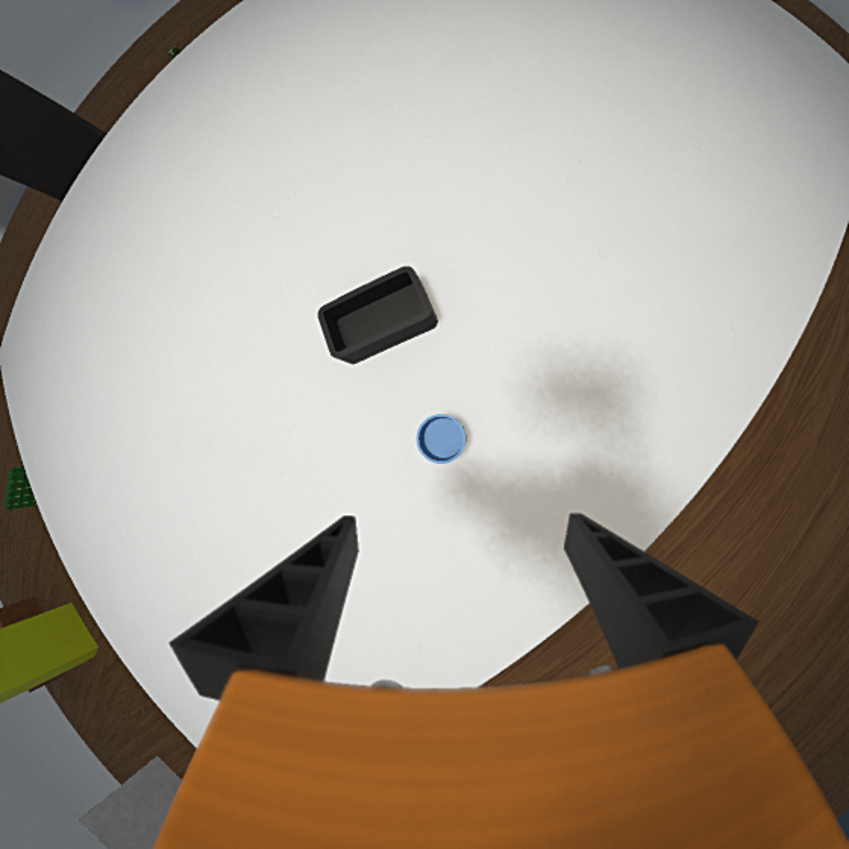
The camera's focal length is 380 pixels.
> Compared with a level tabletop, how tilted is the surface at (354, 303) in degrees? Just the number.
86
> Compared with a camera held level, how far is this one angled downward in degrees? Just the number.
79
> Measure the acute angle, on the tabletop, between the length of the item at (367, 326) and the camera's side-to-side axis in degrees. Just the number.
22
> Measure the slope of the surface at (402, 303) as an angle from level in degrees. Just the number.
0
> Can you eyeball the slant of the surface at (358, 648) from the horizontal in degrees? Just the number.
0
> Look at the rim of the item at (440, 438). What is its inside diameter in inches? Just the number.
1
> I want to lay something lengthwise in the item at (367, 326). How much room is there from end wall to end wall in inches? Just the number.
3
